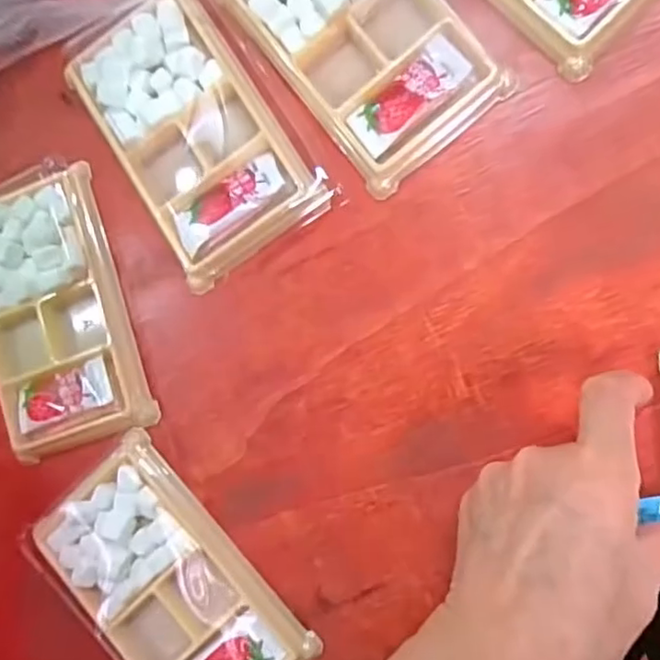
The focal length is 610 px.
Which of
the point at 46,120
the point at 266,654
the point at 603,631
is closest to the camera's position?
the point at 603,631

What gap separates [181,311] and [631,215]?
0.211 m

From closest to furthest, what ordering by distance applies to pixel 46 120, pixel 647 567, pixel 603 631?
1. pixel 603 631
2. pixel 647 567
3. pixel 46 120

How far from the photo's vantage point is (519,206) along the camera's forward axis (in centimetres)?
27.3

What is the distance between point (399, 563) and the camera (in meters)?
0.278

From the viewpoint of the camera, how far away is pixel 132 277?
1.017 feet

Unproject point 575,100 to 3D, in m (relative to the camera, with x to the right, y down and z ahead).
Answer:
(0.108, -0.101, 0.269)

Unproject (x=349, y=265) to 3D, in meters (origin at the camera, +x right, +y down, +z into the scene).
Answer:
(0.009, -0.030, 0.286)

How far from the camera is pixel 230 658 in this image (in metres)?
0.283

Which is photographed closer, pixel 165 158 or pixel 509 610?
pixel 509 610

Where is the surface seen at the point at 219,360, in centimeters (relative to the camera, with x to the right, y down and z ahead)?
(-5.3, 1.5, 29.8)

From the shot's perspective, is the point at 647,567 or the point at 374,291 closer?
the point at 647,567

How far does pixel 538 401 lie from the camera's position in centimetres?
26.7

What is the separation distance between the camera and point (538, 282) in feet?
0.885

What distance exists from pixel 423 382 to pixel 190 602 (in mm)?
152

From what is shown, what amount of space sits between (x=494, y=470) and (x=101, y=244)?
216 millimetres

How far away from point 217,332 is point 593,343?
172 millimetres

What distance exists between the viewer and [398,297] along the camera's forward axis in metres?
0.281

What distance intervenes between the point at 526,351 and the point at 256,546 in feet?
0.514

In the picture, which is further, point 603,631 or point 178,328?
point 178,328

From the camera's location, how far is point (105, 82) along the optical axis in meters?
0.295

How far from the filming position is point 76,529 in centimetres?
29.8

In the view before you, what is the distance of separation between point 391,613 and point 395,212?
184 millimetres
